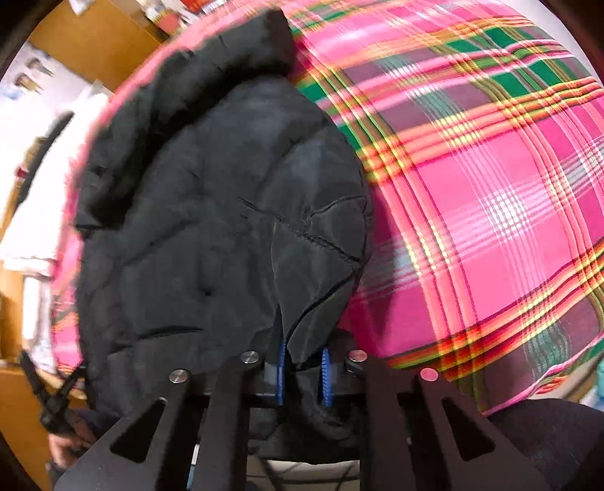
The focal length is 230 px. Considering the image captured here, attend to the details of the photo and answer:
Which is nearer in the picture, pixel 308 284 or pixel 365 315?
pixel 308 284

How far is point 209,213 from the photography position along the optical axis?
17.9 centimetres

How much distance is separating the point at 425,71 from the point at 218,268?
0.266 meters

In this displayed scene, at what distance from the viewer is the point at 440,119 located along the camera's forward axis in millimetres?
142

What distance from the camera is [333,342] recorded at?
0.091 meters

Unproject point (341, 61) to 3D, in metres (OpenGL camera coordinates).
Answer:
(0.046, 0.217, -0.194)

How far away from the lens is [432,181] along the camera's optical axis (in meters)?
0.141

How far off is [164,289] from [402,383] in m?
0.194

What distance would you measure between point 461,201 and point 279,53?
0.731 ft

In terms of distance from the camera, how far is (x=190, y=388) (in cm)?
6.3

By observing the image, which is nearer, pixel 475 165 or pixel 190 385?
pixel 190 385

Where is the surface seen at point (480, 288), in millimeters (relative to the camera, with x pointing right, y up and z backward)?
(119, -23, -118)

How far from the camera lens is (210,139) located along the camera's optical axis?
7.25 inches

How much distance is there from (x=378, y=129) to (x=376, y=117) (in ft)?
0.046

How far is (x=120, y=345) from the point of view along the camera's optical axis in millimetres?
197

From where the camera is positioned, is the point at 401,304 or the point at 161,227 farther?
the point at 161,227

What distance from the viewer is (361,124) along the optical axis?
0.561 ft

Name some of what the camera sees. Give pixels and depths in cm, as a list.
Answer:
- plaid bedspread (490, 188): 12.1 cm
- hood (188, 86): 17.9 cm
